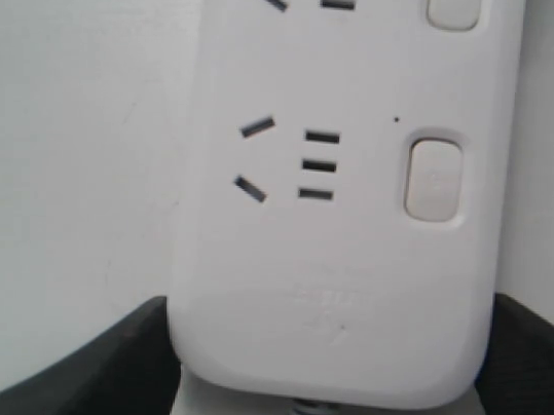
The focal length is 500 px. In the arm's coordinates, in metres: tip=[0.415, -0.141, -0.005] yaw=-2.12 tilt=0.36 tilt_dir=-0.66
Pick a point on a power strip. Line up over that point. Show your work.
Power strip: at (335, 280)
Going straight down, the gripper lands at: (330, 352)
Error right in the image ≈ 0.000 m
Error up in the image ≈ 0.019 m
Image right, in the arm's axes = (cos(yaw), sin(yaw)) = (cos(-2.12), sin(-2.12)) = (-0.522, -0.853)
Image up, in the arm's axes = (-sin(yaw), cos(yaw)) = (0.853, -0.522)
Move = error right × image right + error up × image up = 0.000 × (-0.522, -0.853) + 0.019 × (0.853, -0.522) = (0.016, -0.010) m
Target = tip + move = (0.415, -0.141) + (0.016, -0.010) = (0.431, -0.151) m
Length of the move = √(0.016² + (-0.010)²) = 0.019 m
Already lined up (within 0.02 m)? 0.019 < 0.02, so yes
